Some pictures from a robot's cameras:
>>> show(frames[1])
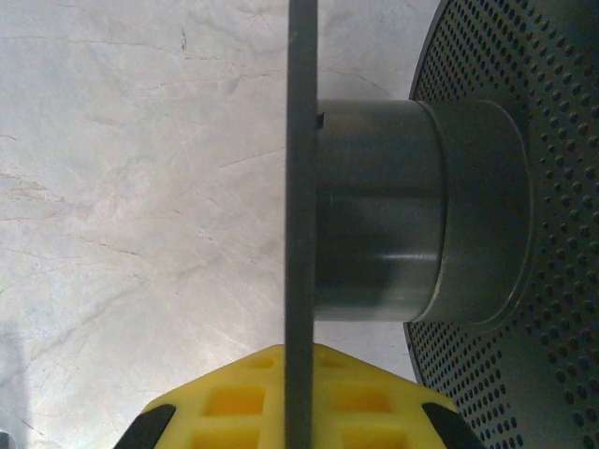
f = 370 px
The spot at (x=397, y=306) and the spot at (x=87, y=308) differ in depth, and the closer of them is the spot at (x=397, y=306).
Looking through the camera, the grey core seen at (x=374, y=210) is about 101 mm away.
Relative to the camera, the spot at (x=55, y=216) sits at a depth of 241 mm.
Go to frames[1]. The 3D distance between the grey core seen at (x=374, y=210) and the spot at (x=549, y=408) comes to 64 mm.
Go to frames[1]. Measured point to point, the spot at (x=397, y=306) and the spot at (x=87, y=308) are 220 mm apart.
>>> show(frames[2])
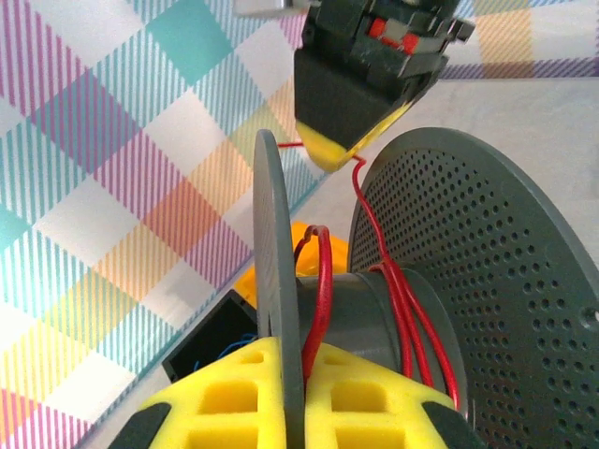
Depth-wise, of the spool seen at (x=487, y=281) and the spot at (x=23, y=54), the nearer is the spool seen at (x=487, y=281).
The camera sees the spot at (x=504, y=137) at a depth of 513 mm.
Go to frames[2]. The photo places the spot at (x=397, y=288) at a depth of 135 mm.
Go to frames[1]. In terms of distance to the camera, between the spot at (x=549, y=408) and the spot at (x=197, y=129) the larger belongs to the spot at (x=197, y=129).
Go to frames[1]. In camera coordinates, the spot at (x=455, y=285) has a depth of 104 mm.
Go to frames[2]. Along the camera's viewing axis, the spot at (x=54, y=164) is 428 mm out.
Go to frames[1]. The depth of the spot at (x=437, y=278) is 104 mm.
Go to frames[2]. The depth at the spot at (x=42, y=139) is 414 mm.
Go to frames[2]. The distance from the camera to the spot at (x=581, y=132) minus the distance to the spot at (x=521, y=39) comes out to -149 mm.
